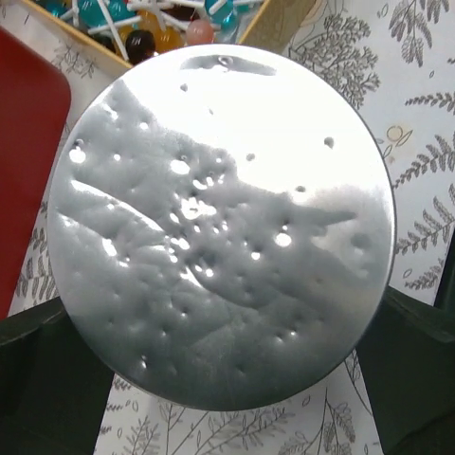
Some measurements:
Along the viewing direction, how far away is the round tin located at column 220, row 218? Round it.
9cm
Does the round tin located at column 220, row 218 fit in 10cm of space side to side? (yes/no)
Yes
